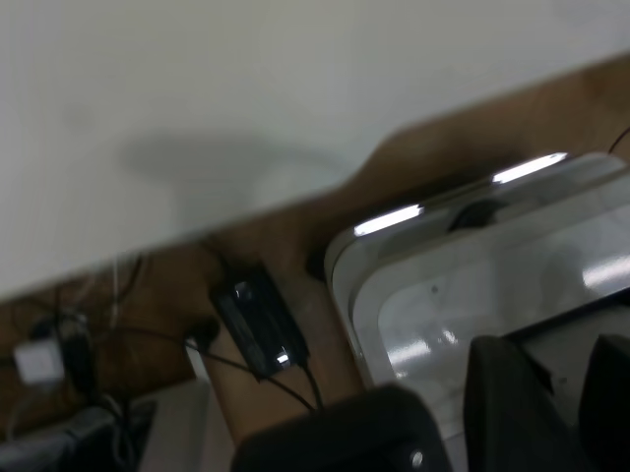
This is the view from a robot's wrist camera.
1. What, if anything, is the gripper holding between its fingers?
The gripper does not appear to be holding anything.
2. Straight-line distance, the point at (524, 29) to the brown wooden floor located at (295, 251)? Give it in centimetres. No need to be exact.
70
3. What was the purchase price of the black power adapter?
The photo cannot show that.
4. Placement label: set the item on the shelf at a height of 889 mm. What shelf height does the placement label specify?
889 mm
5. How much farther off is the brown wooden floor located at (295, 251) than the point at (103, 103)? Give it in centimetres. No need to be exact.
68
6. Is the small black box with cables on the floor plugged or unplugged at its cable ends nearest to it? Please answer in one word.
Plugged
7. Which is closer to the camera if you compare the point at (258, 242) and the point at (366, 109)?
point at (366, 109)
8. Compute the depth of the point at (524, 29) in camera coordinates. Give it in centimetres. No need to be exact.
43
